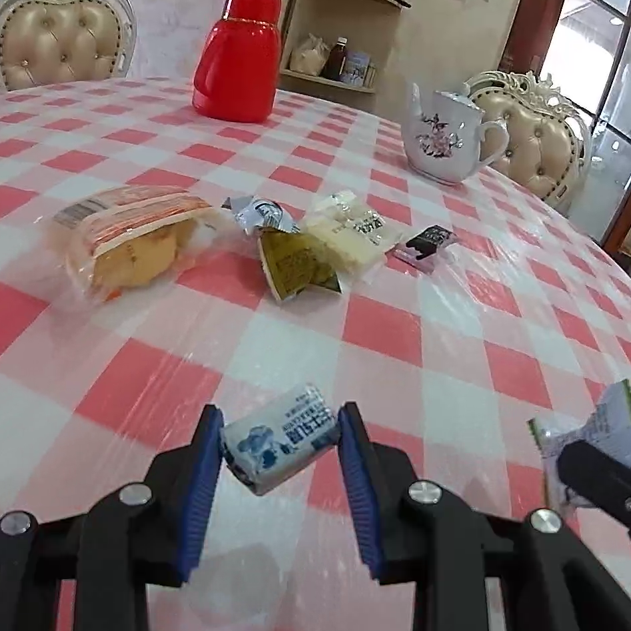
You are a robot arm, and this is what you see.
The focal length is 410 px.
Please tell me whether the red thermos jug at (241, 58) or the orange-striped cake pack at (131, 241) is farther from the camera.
The red thermos jug.
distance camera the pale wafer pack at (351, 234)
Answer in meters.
About 0.325m.
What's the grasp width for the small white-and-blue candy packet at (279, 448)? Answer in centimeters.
About 2.2cm.
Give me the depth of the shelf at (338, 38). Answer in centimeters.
About 117.1cm.
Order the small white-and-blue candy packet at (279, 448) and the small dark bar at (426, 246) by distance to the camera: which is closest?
The small white-and-blue candy packet.
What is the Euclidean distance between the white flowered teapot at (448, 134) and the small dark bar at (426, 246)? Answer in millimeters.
About 313mm.
